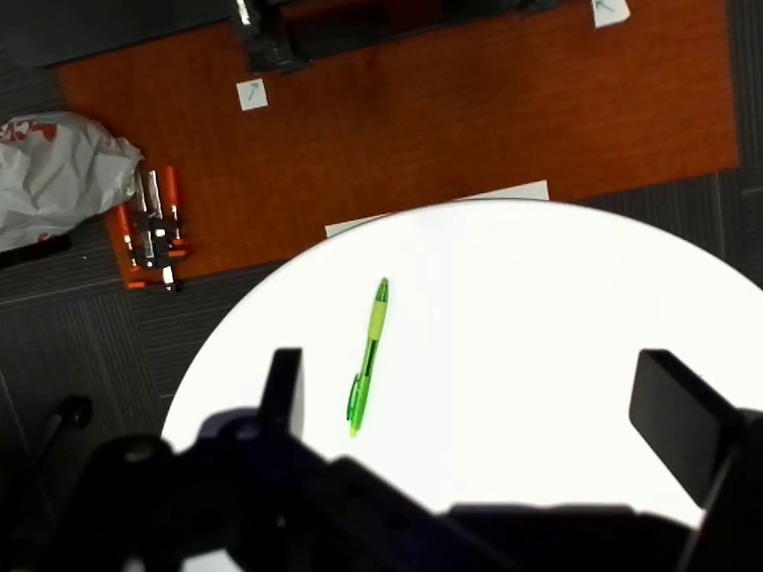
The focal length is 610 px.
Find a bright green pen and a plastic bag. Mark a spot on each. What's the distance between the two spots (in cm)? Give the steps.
Bright green pen: pixel (359, 390), depth ≈ 50.9 cm
Plastic bag: pixel (42, 176), depth ≈ 102.6 cm
Offset across the image ≈ 59.9 cm
Depth offset = 102.6 - 50.9 = 51.7 cm
Total distance = √(offset across the image² + depth offset²) = √(59.9² + 51.7²) = 79.1 cm
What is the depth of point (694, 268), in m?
0.46
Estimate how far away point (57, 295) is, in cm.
134.2
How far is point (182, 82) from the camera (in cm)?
119.8
